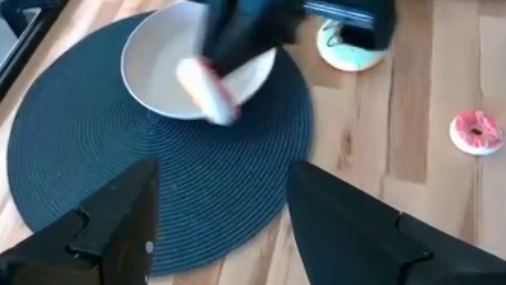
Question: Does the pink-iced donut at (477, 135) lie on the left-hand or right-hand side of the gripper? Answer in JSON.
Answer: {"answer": "right"}

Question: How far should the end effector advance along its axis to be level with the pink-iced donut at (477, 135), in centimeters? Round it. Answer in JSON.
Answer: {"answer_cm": 30}

